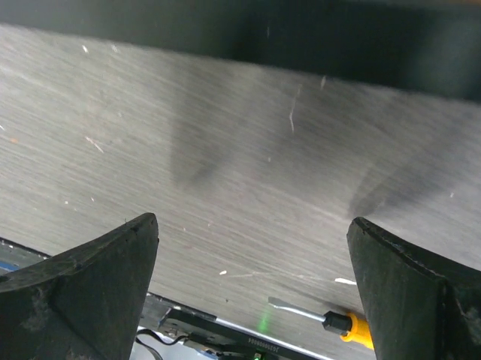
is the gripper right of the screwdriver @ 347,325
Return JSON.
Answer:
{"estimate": false}
